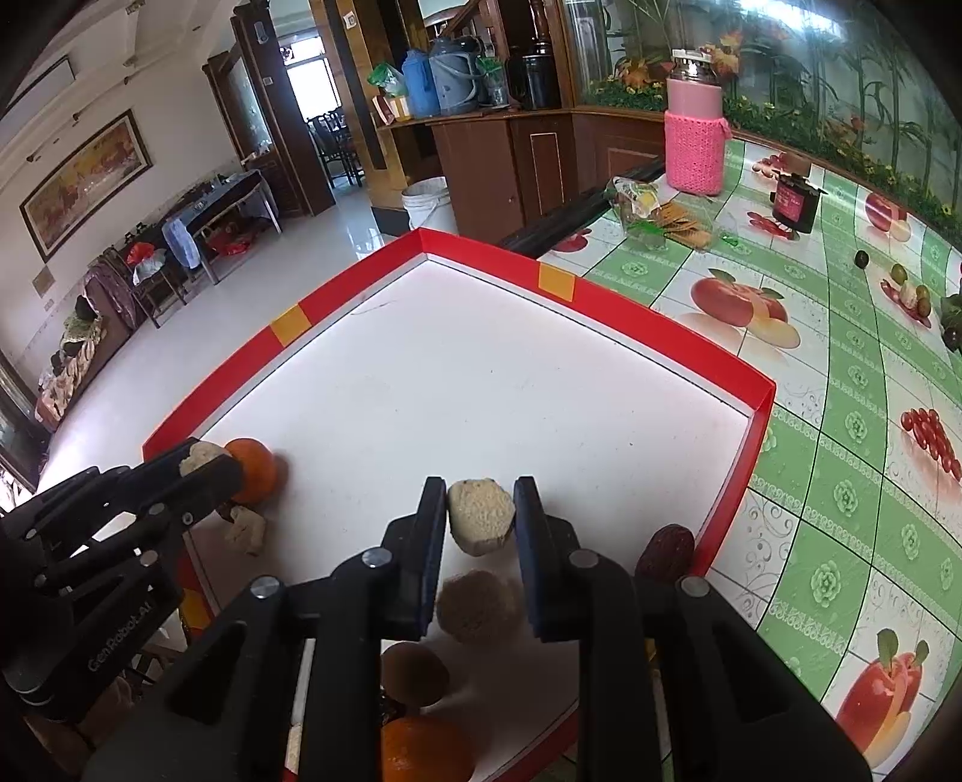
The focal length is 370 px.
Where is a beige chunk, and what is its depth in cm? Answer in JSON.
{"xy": [481, 515], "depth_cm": 11.4}
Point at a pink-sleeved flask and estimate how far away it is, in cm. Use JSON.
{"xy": [695, 130], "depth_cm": 27.5}
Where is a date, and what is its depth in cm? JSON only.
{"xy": [665, 551], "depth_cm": 11.2}
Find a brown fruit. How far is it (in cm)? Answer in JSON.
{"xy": [415, 674], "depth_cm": 9.4}
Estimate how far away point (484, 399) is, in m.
0.18
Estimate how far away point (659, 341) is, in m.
0.17
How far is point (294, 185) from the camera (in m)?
2.84
